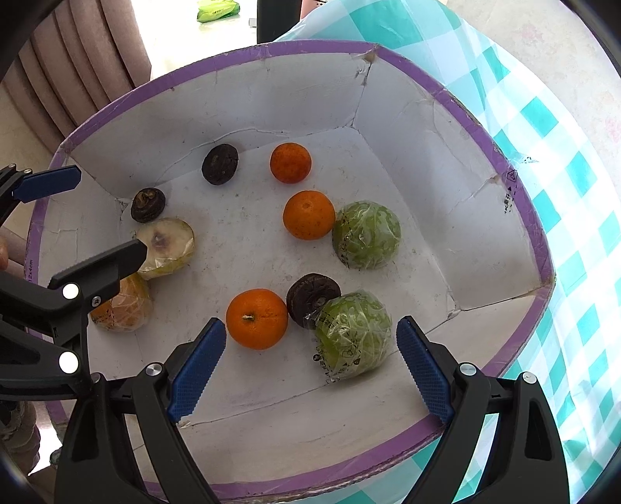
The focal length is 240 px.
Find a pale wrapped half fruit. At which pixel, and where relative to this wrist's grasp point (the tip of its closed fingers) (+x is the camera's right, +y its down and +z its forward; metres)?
(167,246), offset (-0.118, -0.046, 0.039)

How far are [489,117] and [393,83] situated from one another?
18.8 centimetres

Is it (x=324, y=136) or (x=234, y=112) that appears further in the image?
(x=324, y=136)

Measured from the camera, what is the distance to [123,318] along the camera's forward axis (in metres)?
0.137

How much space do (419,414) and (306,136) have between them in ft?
0.885

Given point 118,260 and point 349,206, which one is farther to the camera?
point 349,206

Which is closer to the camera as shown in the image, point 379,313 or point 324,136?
point 379,313

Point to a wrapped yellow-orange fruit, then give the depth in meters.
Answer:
(124, 306), 0.138 meters

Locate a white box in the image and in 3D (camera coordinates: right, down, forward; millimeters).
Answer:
(232,101), at (-72, -141, 174)

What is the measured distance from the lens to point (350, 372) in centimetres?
14.7

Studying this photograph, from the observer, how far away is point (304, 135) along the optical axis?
0.246 meters

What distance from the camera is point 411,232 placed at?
22.0 centimetres

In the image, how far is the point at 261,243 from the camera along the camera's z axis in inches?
8.14

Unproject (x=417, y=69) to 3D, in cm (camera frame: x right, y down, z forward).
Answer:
(8.7, -15.6, 13.9)

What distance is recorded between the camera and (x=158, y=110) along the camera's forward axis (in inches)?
5.57

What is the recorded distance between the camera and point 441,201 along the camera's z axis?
18.9 cm

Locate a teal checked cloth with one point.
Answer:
(562,193)

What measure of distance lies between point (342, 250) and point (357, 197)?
0.213 feet

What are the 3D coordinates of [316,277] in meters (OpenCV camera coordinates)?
(0.003, 0.014, 0.171)

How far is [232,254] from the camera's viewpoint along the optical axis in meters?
0.202

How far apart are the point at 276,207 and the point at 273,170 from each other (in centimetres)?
3.4
